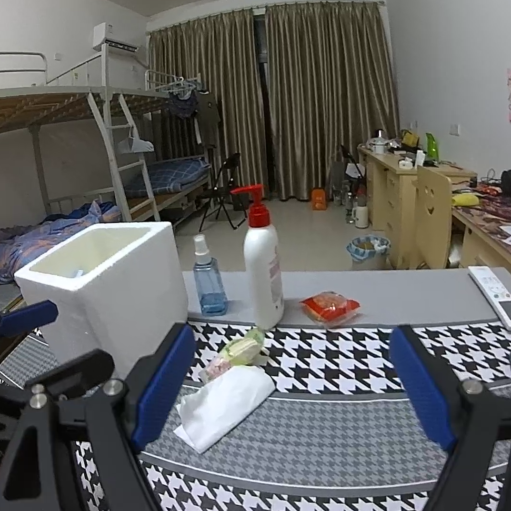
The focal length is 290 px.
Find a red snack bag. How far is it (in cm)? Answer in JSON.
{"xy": [329, 310], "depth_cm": 40.6}
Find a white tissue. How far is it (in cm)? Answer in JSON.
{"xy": [220, 404], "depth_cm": 26.9}
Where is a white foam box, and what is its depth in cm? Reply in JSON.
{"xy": [128, 299], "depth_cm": 28.5}
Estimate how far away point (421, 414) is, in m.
0.077
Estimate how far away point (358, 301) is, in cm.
45.8
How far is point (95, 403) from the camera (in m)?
0.061
